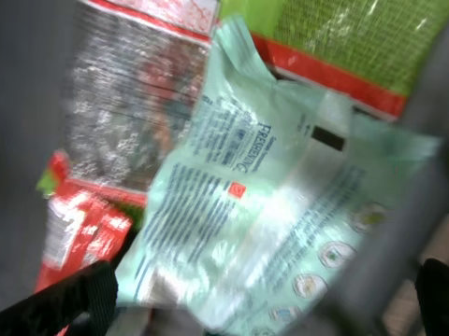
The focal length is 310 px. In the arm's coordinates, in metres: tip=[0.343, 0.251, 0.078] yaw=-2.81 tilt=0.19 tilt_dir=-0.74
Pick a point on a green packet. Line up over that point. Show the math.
Green packet: at (282, 177)
Where the gripper would land: (277, 205)
Error right in the picture ≈ 0.002 m
Error up in the picture ≈ 0.014 m
Picture right, in the arm's axes = (cos(yaw), sin(yaw)) = (cos(-2.81), sin(-2.81)) = (-0.946, -0.326)
Picture up, in the arm's axes = (-sin(yaw), cos(yaw)) = (0.326, -0.946)
Move = error right × picture right + error up × picture up = 0.002 × (-0.946, -0.326) + 0.014 × (0.326, -0.946) = (0.003, -0.014) m
Goal = tip + move = (0.343, 0.251) + (0.003, -0.014) = (0.346, 0.237) m
Length of the move = √(0.003² + (-0.014)²) = 0.014 m
Lined up already (within 0.02 m)? 0.014 < 0.02, so yes
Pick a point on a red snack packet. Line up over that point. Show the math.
Red snack packet: at (87, 224)
Where the gripper would land: (277, 205)
Error right in the picture ≈ -0.105 m
Error up in the picture ≈ -0.018 m
Picture right, in the arm's axes = (cos(yaw), sin(yaw)) = (cos(-2.81), sin(-2.81)) = (-0.946, -0.326)
Picture up, in the arm's axes = (-sin(yaw), cos(yaw)) = (0.326, -0.946)
Move = error right × picture right + error up × picture up = -0.105 × (-0.946, -0.326) + (-0.018) × (0.326, -0.946) = (0.093, 0.051) m
Goal = tip + move = (0.343, 0.251) + (0.093, 0.051) = (0.436, 0.302) m
Length of the move = √(0.093² + 0.051²) = 0.106 m
Lined up already (within 0.02 m)? 0.106 ≥ 0.02, so no
